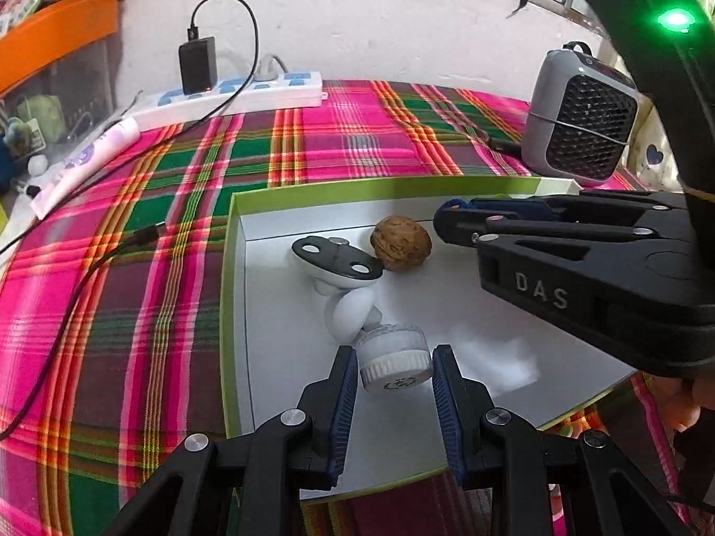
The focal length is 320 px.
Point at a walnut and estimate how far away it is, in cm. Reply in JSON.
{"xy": [400, 244], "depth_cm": 16.1}
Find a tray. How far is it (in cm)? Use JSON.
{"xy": [535, 369], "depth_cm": 14.8}
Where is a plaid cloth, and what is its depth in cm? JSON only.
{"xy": [131, 384], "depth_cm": 11.0}
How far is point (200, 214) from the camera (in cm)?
18.8
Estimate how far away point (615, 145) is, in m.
0.248
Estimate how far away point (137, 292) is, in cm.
14.3
